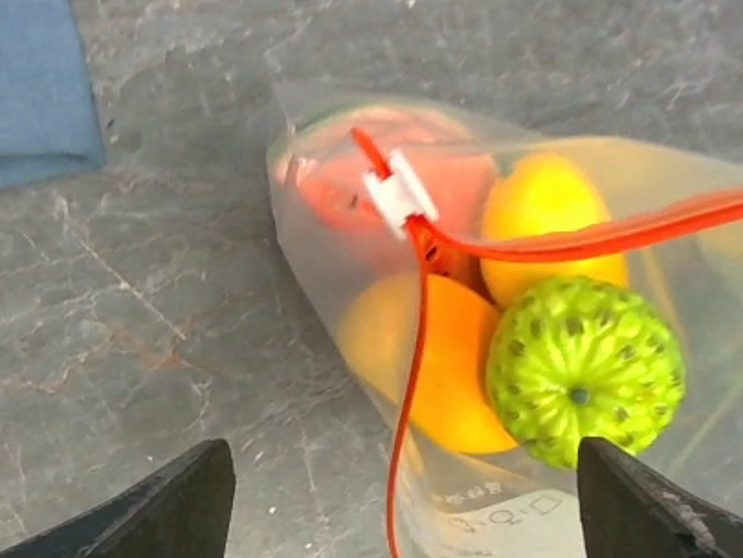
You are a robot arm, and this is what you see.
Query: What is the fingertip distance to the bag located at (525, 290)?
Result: The gap is 148 millimetres.
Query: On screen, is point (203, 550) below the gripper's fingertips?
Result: Yes.
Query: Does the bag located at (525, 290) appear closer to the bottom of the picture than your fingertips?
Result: No.
